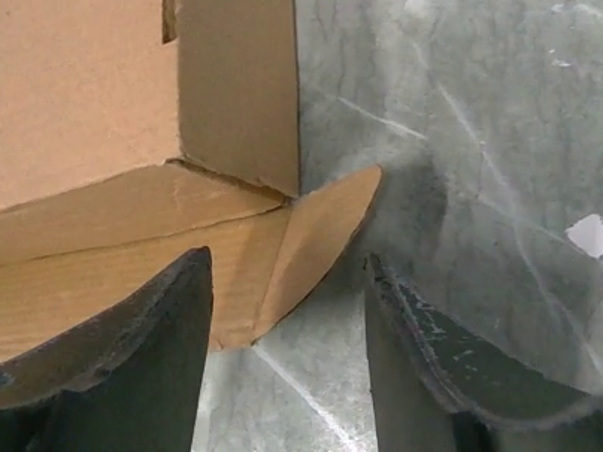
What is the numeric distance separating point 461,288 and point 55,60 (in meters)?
0.127

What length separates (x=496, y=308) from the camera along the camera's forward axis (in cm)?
15.8

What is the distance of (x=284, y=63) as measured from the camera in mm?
193

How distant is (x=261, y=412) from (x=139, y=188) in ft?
0.241

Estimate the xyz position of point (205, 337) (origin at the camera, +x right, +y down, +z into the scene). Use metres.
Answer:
(-0.023, 0.027, 0.160)

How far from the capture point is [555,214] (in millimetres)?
154

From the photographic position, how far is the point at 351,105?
0.189 metres

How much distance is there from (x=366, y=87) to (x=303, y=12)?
0.121 feet

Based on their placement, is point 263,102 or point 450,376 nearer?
point 450,376

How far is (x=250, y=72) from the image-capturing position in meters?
0.177

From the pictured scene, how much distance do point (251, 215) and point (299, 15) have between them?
67mm

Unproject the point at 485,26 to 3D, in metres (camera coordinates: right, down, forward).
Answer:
(0.050, -0.054, 0.170)

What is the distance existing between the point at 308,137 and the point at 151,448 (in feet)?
0.359

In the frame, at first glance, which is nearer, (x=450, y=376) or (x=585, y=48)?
(x=450, y=376)

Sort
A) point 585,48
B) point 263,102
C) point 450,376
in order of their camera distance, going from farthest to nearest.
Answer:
point 263,102
point 585,48
point 450,376

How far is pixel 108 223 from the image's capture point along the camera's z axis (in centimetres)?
19.4

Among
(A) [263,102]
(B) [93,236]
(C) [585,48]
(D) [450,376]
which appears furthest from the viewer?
(B) [93,236]

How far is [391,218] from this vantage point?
176 mm

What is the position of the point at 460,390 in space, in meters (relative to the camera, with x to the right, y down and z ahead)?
(0.019, 0.019, 0.077)

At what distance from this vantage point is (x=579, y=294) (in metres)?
0.148

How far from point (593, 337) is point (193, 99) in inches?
4.26

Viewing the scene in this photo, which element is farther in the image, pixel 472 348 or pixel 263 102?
pixel 263 102

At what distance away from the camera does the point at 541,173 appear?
0.516ft
